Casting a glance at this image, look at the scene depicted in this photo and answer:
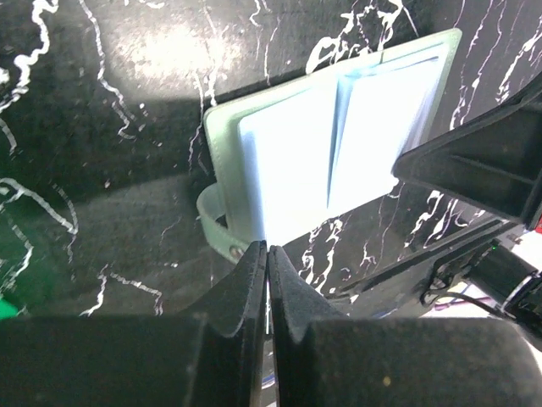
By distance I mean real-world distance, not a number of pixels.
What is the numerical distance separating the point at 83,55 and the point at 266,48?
0.074 meters

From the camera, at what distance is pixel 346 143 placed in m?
0.207

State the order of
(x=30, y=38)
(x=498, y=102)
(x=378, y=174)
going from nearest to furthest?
(x=30, y=38), (x=378, y=174), (x=498, y=102)

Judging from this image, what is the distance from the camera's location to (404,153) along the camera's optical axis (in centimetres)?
24.0

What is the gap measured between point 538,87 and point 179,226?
0.193 metres

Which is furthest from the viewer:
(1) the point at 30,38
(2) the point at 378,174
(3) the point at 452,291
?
(3) the point at 452,291

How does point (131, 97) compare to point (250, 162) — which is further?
point (250, 162)

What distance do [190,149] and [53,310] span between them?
0.346ft

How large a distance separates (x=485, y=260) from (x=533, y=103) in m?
0.323

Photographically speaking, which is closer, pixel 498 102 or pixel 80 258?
pixel 80 258

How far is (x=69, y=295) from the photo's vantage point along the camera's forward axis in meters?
0.179

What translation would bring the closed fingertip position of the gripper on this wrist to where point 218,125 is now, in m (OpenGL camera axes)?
(-0.022, 0.054, -0.017)

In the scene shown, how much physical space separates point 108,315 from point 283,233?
0.107 m

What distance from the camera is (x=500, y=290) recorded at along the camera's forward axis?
0.432 m

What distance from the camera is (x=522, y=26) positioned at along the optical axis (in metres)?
0.253

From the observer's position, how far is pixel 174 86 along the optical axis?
0.150 metres

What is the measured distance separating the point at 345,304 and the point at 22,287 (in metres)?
0.280

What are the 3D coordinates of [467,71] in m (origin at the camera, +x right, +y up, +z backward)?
(0.134, 0.090, -0.249)

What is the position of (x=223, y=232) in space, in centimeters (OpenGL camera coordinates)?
(-2.4, -1.4, -18.2)

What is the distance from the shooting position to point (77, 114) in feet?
0.446

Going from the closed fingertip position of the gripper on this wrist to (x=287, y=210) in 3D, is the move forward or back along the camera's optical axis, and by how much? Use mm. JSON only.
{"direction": "forward", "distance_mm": 61}

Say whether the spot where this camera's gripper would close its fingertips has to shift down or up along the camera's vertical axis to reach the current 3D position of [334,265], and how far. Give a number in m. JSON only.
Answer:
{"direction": "down", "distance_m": 0.032}

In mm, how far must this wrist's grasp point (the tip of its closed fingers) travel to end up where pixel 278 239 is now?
71

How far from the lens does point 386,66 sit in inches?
7.60

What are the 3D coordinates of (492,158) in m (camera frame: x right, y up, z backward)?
(0.126, 0.026, -0.207)

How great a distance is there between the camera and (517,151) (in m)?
0.198
